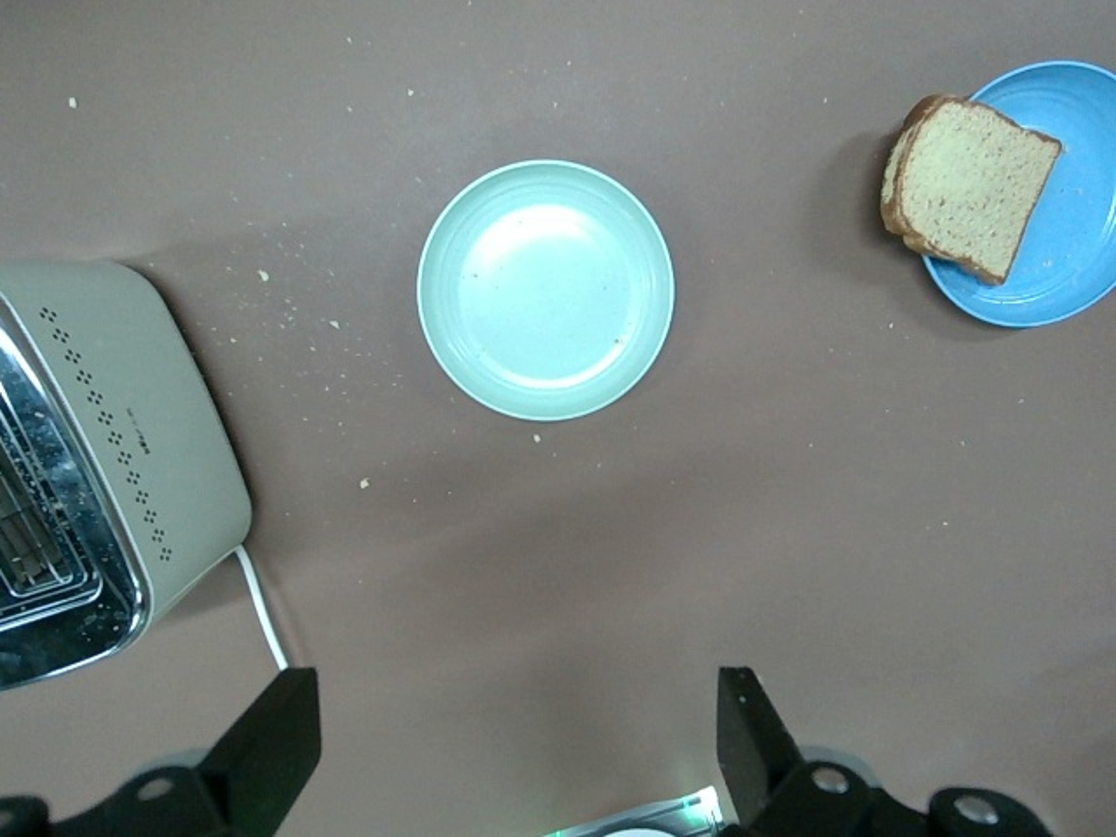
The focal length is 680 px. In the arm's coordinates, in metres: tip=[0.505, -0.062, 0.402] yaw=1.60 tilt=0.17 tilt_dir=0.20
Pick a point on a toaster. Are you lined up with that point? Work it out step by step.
Toaster: at (126, 504)
Spot straight below the gripper: (535, 380)
Offset right in the picture ≈ -0.244 m
Offset up in the picture ≈ -0.038 m
Picture right, in the arm's axes = (cos(yaw), sin(yaw)) = (cos(1.60), sin(1.60)) = (-0.029, 1.000)
Picture up, in the arm's axes = (-sin(yaw), cos(yaw)) = (-1.000, -0.029)
Move = offset right × picture right + offset up × picture up = -0.244 × (-0.029, 1.000) + (-0.038) × (-1.000, -0.029) = (0.045, -0.243) m
New position = tip + move = (0.505, -0.062) + (0.045, -0.243) = (0.550, -0.305) m
Length of the move = √(0.045² + (-0.243)²) = 0.247 m
Lined up (within 0.02 m)? 0.247 ≥ 0.02, so no
